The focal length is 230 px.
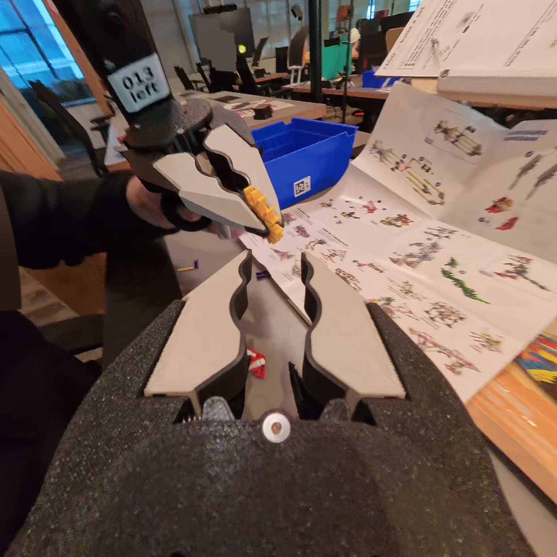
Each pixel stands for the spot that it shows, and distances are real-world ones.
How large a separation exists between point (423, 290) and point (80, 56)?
15.331ft

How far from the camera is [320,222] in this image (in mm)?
415

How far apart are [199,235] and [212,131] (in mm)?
284

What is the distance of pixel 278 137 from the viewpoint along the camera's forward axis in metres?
0.584

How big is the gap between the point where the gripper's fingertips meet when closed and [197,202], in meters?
0.062

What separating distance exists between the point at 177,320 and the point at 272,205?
9.2 cm

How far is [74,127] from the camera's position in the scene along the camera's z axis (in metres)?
1.835

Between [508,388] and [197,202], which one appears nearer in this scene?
[197,202]

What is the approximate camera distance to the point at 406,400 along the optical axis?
62mm

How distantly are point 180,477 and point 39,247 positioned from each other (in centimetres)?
41.5

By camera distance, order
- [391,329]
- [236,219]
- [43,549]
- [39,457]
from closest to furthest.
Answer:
1. [43,549]
2. [391,329]
3. [236,219]
4. [39,457]

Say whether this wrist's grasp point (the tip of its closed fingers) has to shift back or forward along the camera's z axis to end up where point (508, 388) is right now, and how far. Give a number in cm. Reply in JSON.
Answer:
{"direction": "forward", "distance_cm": 3.7}

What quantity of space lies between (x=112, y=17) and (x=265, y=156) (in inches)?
18.92

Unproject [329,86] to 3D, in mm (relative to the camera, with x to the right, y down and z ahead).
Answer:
(486, -1835, 2231)

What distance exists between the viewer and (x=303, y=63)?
2.548m

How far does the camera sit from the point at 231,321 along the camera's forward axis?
3.32 inches

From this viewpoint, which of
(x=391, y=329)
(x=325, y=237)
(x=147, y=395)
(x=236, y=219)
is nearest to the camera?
(x=147, y=395)

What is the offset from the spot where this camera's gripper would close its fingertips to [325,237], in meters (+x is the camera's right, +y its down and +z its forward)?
(0.077, -0.053, 0.231)

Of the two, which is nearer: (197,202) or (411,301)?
(197,202)

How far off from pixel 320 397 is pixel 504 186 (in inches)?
15.36

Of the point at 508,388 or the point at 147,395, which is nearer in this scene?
the point at 147,395

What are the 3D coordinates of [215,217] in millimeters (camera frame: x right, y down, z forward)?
(-41, -39, 150)

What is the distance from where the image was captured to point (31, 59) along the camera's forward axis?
380.3cm

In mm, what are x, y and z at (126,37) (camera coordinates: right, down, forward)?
(-97, -153, 149)

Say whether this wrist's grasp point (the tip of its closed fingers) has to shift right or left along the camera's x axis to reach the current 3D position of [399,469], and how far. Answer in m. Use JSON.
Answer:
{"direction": "right", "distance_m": 0.023}

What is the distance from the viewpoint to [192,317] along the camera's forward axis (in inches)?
3.37

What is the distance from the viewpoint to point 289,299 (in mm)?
301
